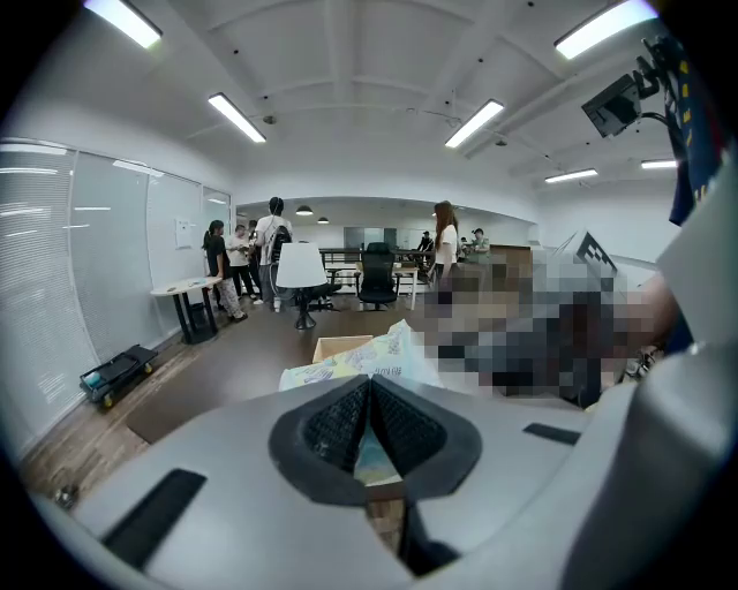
Operator: Work out which of the point at (378, 220) and the point at (415, 199) is closer to the camera.
Robot: point at (415, 199)
Operator: Please report the distance between the lens and the point at (254, 288). (in meters) Roughly is fine. Leave out the unit.
Robot: 3.7
Operator: the depth at the point at (285, 355)? (in meters) Roughly is fine. Leave out the unit.
Robot: 0.5
